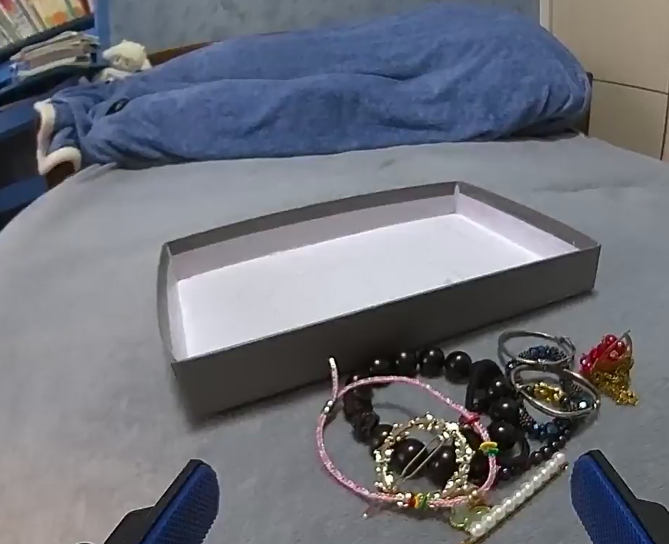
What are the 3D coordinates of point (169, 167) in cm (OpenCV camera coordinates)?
(-37.1, -24.0, 92.0)

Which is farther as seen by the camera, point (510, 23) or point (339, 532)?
point (510, 23)

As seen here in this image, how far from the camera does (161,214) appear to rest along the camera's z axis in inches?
22.57

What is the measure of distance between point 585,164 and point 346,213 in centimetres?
57.2

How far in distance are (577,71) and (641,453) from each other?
3.691ft

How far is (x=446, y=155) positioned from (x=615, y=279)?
51.5 centimetres

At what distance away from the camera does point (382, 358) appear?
228mm

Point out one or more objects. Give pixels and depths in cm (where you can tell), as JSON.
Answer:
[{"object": "pearl hair clip", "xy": [506, 506], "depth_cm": 13.9}, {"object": "shallow grey cardboard box", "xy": [374, 312], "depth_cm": 22.1}, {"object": "dark beaded bracelet", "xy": [474, 380]}, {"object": "grey blanket-covered bed", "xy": [109, 367], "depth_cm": 26.1}, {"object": "pink cord bracelet", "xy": [336, 430]}]

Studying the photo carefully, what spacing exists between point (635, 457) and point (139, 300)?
36.2cm

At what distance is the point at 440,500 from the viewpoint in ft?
0.471

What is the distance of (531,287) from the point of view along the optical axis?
0.260 metres

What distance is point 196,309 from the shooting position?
0.314 m

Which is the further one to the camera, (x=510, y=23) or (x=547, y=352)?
(x=510, y=23)

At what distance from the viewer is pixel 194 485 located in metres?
0.094

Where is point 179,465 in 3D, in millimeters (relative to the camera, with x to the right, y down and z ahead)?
(-75, 86, 182)

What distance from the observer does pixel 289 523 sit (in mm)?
151

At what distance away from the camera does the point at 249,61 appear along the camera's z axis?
112.1 cm

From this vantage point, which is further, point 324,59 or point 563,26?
point 563,26
